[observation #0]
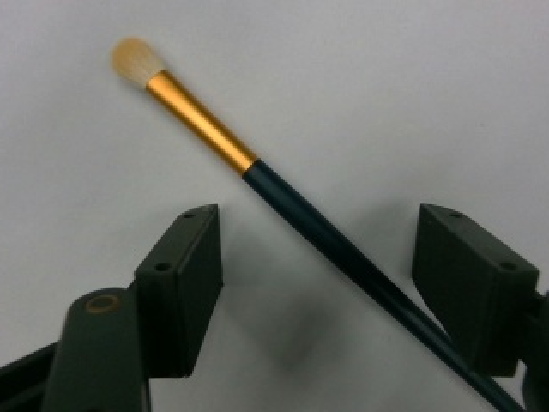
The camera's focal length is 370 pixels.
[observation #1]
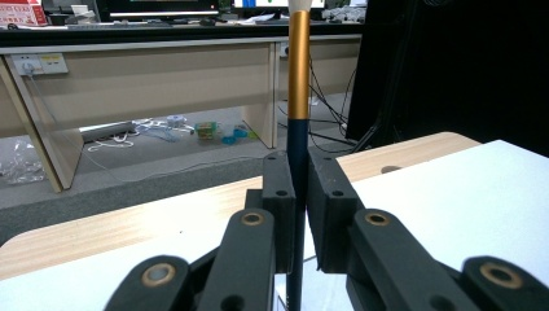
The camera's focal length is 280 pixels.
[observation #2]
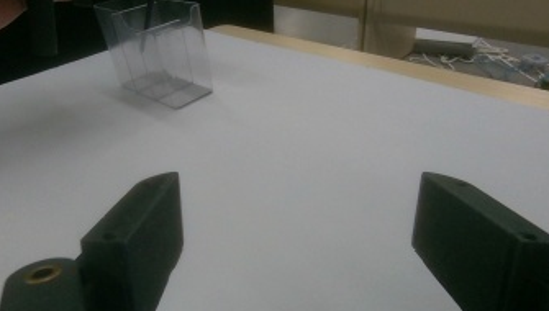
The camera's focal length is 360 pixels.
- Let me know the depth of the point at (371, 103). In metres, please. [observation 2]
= 0.386
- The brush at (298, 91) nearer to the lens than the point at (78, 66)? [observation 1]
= yes
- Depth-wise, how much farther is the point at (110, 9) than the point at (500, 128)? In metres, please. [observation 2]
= 0.089
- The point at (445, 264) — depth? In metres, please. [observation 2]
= 0.091
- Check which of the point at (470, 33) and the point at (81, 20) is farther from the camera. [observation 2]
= point at (470, 33)
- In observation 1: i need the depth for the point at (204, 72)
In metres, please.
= 1.459
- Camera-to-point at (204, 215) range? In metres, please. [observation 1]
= 0.379
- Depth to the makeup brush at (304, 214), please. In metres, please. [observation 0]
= 0.114
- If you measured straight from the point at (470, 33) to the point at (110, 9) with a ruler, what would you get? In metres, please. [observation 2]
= 1.549
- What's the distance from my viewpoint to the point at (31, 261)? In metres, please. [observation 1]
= 0.307
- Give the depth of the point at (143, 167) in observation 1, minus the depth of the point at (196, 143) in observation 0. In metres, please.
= 1.503
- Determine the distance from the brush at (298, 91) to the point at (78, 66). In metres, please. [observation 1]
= 1.454
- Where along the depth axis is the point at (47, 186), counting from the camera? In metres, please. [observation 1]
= 1.448
